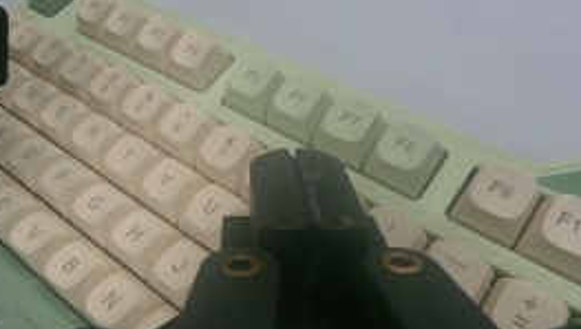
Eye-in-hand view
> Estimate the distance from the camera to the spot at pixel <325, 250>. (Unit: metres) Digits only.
0.071
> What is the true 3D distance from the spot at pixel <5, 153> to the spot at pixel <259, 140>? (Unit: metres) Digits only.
0.092
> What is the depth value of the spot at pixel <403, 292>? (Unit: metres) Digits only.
0.064
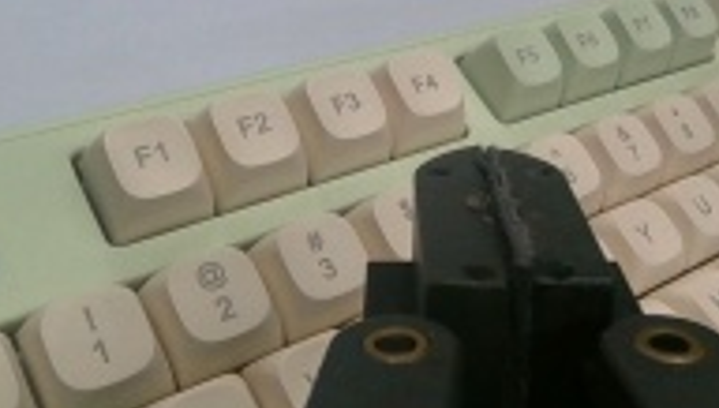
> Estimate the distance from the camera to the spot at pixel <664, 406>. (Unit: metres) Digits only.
0.062
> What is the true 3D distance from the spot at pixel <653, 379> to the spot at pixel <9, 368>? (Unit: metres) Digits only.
0.085
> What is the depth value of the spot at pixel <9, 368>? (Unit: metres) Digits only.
0.111
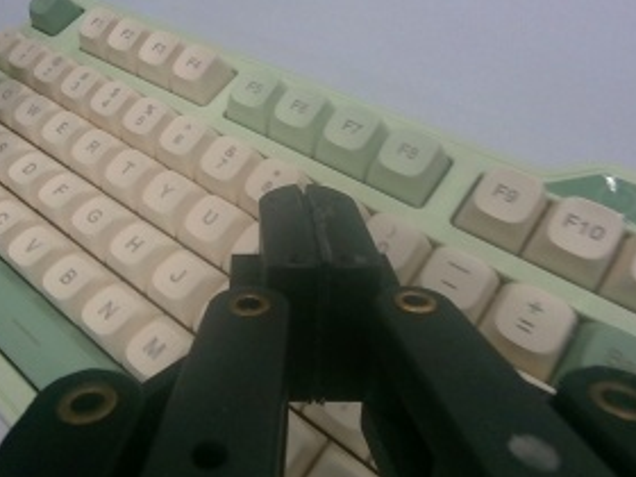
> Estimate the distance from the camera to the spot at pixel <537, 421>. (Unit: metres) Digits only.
0.053
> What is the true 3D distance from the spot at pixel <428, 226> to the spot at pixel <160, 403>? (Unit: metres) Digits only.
0.098
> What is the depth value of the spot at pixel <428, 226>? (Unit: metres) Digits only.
0.140
